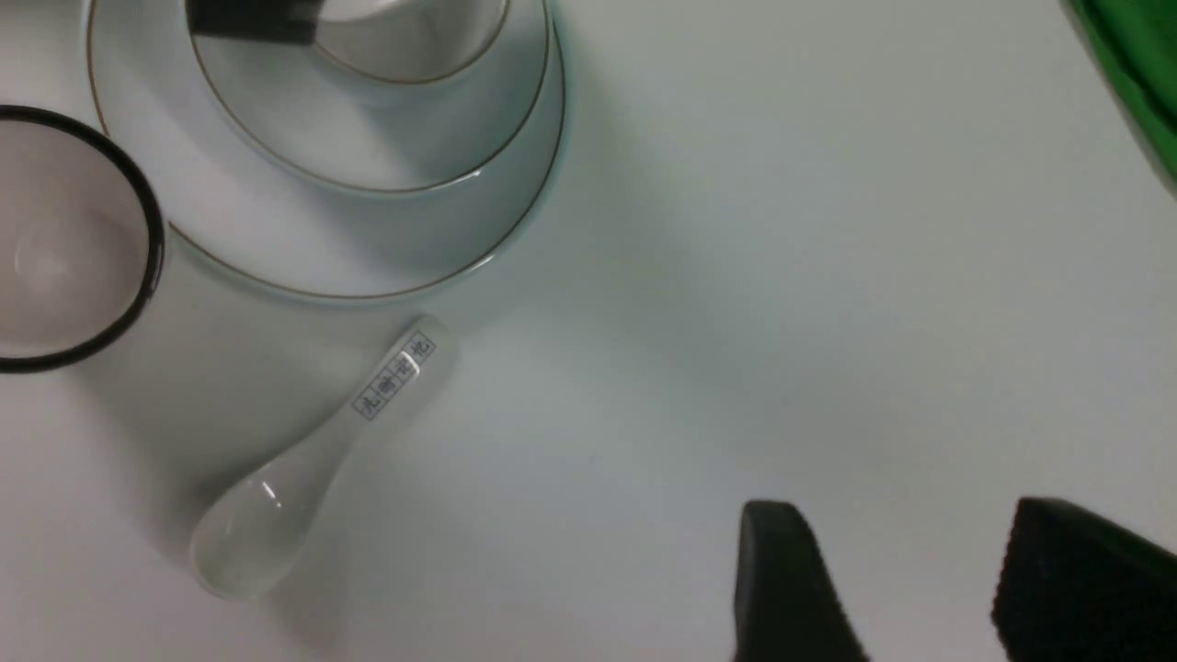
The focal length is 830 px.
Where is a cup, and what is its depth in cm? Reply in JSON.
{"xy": [84, 235], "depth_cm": 30.7}
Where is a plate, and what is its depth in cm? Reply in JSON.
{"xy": [382, 139], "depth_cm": 34.4}
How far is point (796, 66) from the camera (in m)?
0.415
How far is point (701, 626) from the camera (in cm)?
39.4
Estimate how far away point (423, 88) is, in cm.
34.7
